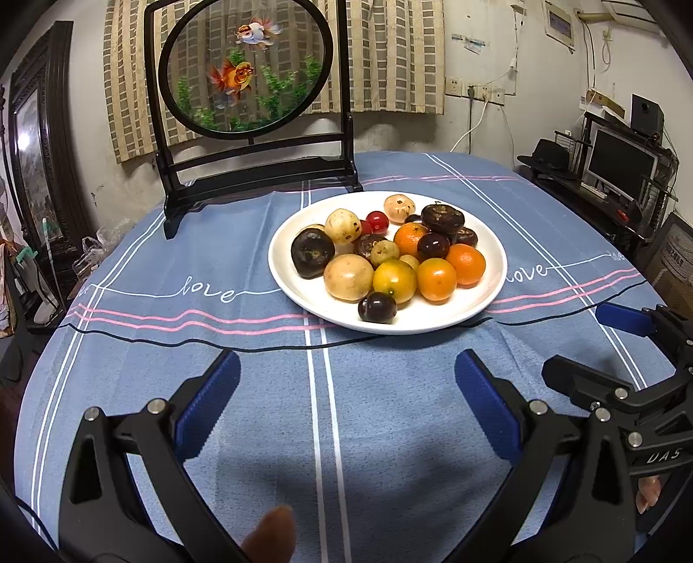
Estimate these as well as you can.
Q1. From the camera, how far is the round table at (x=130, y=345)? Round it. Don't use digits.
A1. Twenty centimetres

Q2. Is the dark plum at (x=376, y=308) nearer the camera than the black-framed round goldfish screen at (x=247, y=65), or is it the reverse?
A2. The dark plum

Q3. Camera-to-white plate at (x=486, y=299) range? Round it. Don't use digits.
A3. Twenty centimetres

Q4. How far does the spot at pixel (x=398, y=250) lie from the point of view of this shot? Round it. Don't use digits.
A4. Twenty-five centimetres

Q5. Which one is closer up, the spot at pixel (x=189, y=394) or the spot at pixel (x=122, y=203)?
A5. The spot at pixel (x=189, y=394)

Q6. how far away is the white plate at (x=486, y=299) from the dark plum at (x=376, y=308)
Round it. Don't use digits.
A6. Nine centimetres

